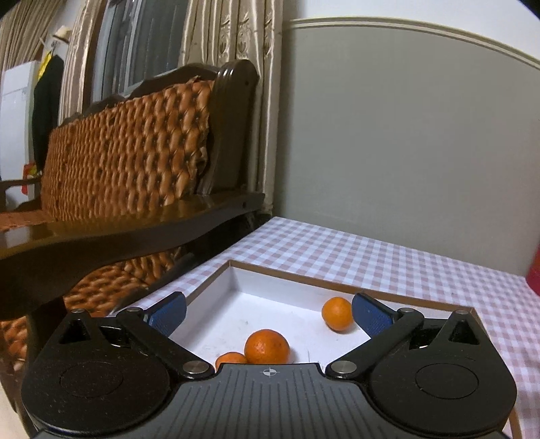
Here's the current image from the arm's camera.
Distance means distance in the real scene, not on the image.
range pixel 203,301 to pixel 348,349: 0.167 metres.
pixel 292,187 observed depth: 0.658 metres.
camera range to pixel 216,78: 0.483 metres.
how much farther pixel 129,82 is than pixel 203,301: 0.742 metres.
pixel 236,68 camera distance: 0.476 metres.
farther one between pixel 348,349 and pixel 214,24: Pixel 214,24.
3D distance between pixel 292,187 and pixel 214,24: 0.532 metres.
